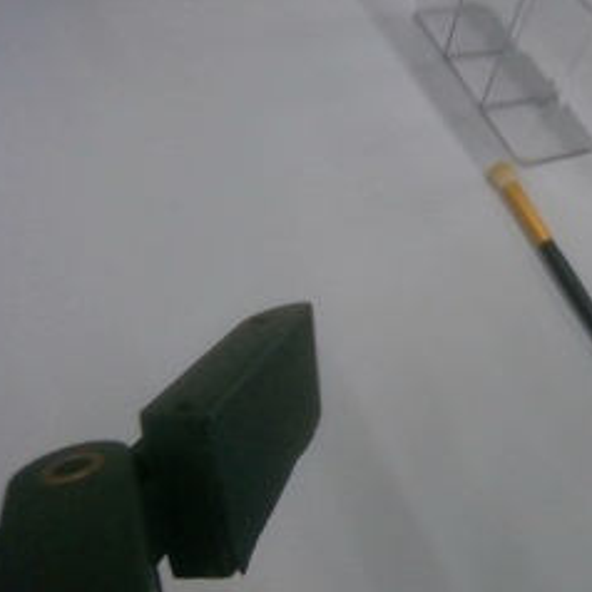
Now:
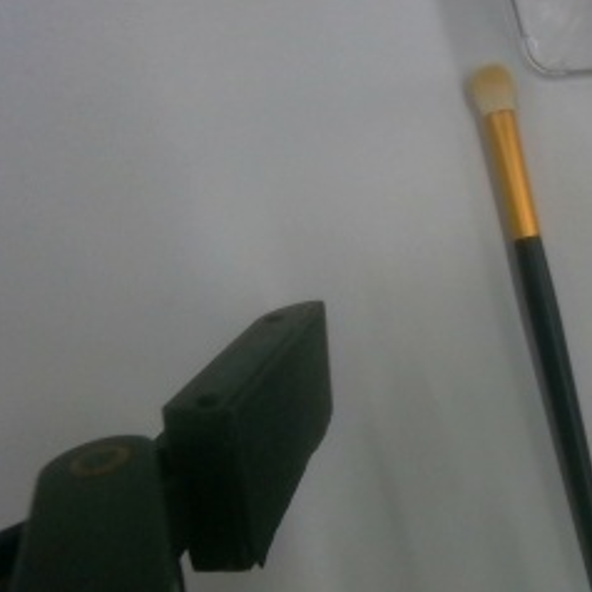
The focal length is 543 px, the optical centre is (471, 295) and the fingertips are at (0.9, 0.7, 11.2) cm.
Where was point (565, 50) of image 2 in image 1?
[532, 149]
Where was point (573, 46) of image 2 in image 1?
[534, 145]
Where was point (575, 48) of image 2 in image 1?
[536, 146]
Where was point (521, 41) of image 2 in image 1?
[508, 151]
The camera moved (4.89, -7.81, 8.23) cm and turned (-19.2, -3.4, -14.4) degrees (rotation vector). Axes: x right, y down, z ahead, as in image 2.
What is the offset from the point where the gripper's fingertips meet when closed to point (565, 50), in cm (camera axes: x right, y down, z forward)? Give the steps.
In image 1: (532, 149)
Lens distortion: small
Without the rotation = (532, 149) rotated by (19.2, 3.4, 14.4) degrees = (644, -46)
Parallax in y = -46 − 50 = -96 px
Pixels from centre = -46 − 295 = -341 px
Depth = (focal length × move down − pixels from centre × move ahead) ÷ parallax = (543 × (-7.81) − (-341) × 8.23) ÷ (-96) = (-4240.83 − (-2806.43)) ÷ (-96) = -1434.4 ÷ (-96) = 14.9 cm
Right of the camera = (x − centre x) × depth ÷ focal length = (565 − 471) × 14.9 ÷ 543 = 2.6 cm
Down from the camera = (y − centre y) × depth ÷ focal length = (50 − 295) × 14.9 ÷ 543 = -6.7 cm
From the fingertips = (right, down, depth) − fingertips = (2.6, -6.7, 14.9) − (0.9, 0.7, 11.2) = (1.7, -7.4, 3.7) cm
Would closing now pinch that exact spot? no
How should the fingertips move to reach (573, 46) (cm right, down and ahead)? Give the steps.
In image 1: (534, 145)
Lens distortion: small
Without the rotation = (534, 145) rotated by (19.2, 3.4, 14.4) degrees = (647, -51)
Parallax in y = -51 − 46 = -97 px
Pixels from centre = -51 − 295 = -346 px
Depth = (focal length × move down − pixels from centre × move ahead) ÷ parallax = (543 × (-7.81) − (-346) × 8.23) ÷ (-97) = (-4240.83 − (-2847.58)) ÷ (-97) = -1393.25 ÷ (-97) = 14.4 cm
Right of the camera = (x − centre x) × depth ÷ focal length = (573 − 471) × 14.4 ÷ 543 = 2.7 cm
Down from the camera = (y − centre y) × depth ÷ focal length = (46 − 295) × 14.4 ÷ 543 = -6.6 cm
From the fingertips = (right, down, depth) − fingertips = (2.7, -6.6, 14.4) − (0.9, 0.7, 11.2) = (1.8, -7.3, 3.2) cm
Would closing now pinch that exact spot? no
